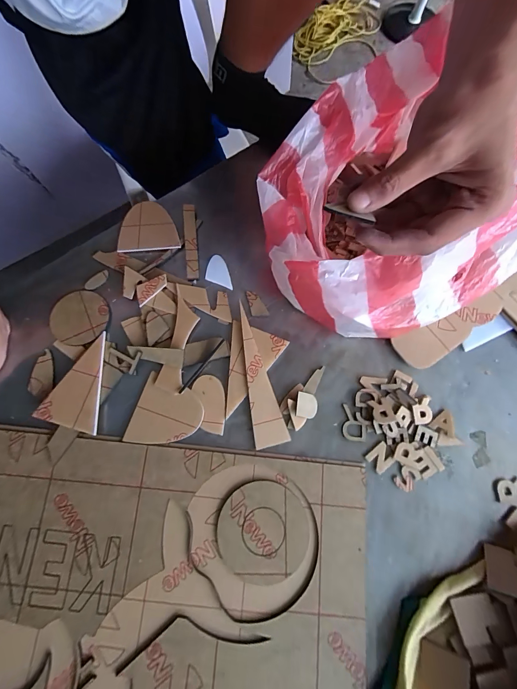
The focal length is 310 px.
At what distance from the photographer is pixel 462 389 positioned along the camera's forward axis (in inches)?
15.36

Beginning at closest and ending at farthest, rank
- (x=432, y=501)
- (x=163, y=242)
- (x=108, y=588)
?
(x=108, y=588), (x=432, y=501), (x=163, y=242)

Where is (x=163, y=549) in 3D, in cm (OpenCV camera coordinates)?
(-10.0, 21.3, 34.0)

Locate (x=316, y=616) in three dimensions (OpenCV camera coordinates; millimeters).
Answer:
(57, 271, 334)

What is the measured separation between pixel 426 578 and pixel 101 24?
29.01 inches

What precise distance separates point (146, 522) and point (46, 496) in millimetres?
112

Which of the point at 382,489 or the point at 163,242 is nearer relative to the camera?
the point at 382,489

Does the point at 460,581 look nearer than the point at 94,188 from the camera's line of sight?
Yes

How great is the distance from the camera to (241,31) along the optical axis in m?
0.335

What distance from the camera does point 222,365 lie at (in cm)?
38.3

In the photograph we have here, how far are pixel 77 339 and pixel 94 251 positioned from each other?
4.78 inches

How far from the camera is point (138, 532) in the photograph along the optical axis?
1.115 ft

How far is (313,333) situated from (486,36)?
28.6 centimetres

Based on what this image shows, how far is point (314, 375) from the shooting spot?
385mm

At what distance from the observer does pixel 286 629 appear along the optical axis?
33.1 cm

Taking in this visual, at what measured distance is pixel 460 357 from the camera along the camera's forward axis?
0.397 m

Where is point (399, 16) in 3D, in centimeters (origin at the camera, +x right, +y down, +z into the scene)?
(75.5, -176.4, 159.3)

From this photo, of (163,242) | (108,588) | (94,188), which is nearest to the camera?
(108,588)

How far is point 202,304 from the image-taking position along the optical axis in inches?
15.55

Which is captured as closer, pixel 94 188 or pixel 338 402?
pixel 338 402

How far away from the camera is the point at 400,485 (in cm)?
36.5

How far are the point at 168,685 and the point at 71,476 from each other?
21.6cm

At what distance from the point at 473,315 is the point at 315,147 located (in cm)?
28.1
